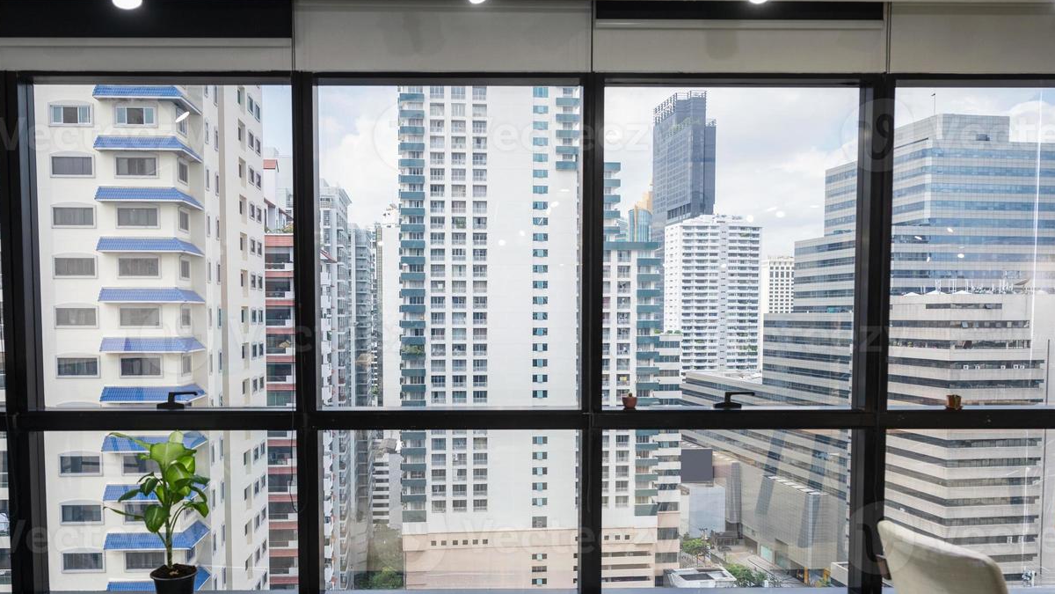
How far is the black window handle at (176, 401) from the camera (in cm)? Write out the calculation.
Opposite edges: (156, 406), (197, 393)
Real span ≈ 20.9 cm
Apparent span = √((197 − 156)² + (406 − 393)²) = 43 px
Focal length ≈ 670 px
Depth = focal length × real span ÷ apparent span = 670 × 20.9 ÷ 43 = 325.7 cm
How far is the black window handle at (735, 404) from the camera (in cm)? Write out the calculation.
Opposite edges: (713, 406), (754, 392)
Real span ≈ 21.1 cm
Apparent span = √((754 − 713)² + (406 − 392)²) = 43 px
Depth = focal length × real span ÷ apparent span = 670 × 21.1 ÷ 43 = 328.8 cm
